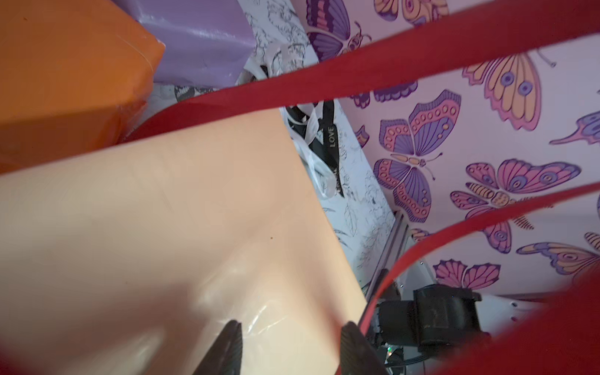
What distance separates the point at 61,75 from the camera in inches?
5.63

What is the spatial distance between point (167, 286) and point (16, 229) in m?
0.05

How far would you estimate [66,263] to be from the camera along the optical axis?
0.08m

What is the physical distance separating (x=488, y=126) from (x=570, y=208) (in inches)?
8.31

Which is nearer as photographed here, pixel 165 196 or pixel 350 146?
pixel 165 196

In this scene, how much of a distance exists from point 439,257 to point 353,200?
342 mm

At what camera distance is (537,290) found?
0.58 metres

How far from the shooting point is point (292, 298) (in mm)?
141

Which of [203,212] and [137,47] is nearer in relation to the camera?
[203,212]

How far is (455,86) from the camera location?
515mm

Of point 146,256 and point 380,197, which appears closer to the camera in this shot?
point 146,256

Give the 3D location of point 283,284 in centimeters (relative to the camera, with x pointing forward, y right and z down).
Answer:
(13.9, -0.9, 5.1)

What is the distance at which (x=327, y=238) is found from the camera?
183 mm

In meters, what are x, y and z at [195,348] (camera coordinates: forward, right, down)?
(0.098, -0.042, 0.061)

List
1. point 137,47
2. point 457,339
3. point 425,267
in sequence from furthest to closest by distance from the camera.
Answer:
point 425,267
point 457,339
point 137,47

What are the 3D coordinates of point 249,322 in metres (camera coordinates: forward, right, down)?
(0.118, -0.024, 0.061)

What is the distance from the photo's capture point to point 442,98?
0.53 meters

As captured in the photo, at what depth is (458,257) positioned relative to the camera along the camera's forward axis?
0.64 metres

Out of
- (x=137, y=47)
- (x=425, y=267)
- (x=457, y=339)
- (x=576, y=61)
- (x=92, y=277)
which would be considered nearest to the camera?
(x=92, y=277)

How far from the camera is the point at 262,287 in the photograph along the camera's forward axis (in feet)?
0.42

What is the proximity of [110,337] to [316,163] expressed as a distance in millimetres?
358

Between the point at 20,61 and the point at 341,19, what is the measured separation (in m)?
0.58

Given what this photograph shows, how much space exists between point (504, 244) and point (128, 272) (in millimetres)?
724
